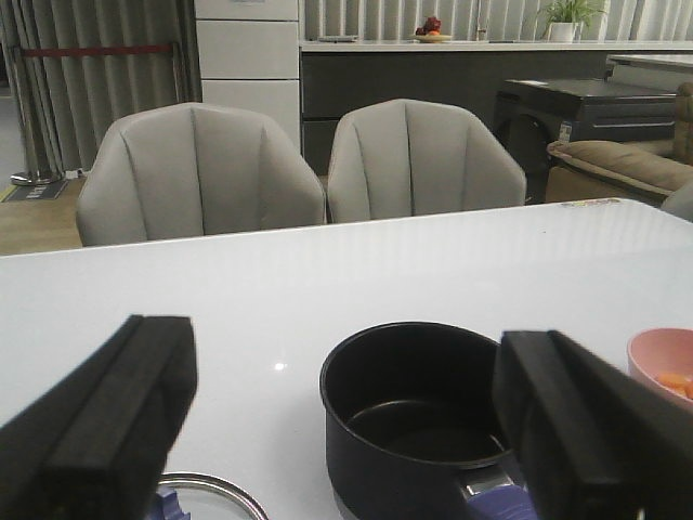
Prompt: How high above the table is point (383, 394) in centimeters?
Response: Its height is 1.6 cm.

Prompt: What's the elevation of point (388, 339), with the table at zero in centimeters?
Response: It's 7.4 cm up.

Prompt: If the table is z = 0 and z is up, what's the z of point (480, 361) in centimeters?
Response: It's 6.8 cm up.

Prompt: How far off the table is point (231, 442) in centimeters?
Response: It's 0.0 cm up.

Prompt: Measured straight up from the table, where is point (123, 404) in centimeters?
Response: It's 30.0 cm up.

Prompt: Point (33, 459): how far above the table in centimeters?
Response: Its height is 30.1 cm.

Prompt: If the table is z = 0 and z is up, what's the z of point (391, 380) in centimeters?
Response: It's 2.9 cm up.

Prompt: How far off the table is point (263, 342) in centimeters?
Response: Its height is 0.0 cm.

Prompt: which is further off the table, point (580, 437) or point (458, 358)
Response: It's point (580, 437).

